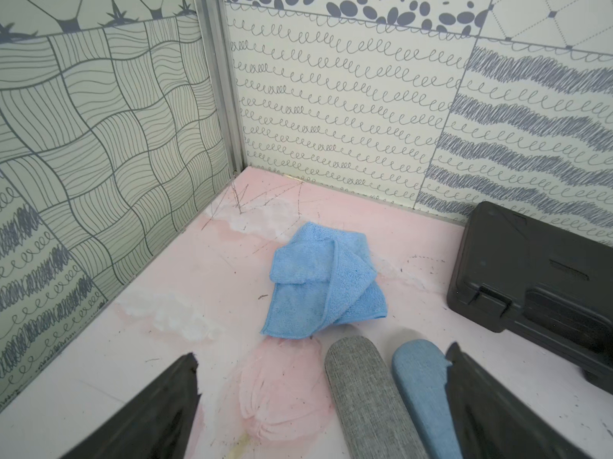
### For alignment with the blue eyeglass case at (418, 381), is a left correction of the hand required? (Y/N)
N

### In camera terms, does the TCP go up or down to point at the blue eyeglass case at (418, 381)? Tell me briefly.
In the picture, down.

### The blue eyeglass case at (418, 381): how far in front of the fingers, along the direction the hand points? Give it in mm. Tell me briefly.
The blue eyeglass case at (418, 381): 103 millimeters.

### Q: fingertip offset to the grey eyeglass case at (367, 396) in gripper frame? Give it in mm. Tell me briefly.
Estimate: 42 millimeters right, 163 millimeters down and 89 millimeters forward.

### from the fingertips, is the black carry case at (556, 297) under 140 millimeters away
(Y/N)
N

### How far should I advance the hand so its fingertips are level with the crumpled blue cloth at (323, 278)? Give it in mm. Answer in a sentence.
That'd be 215 millimeters.

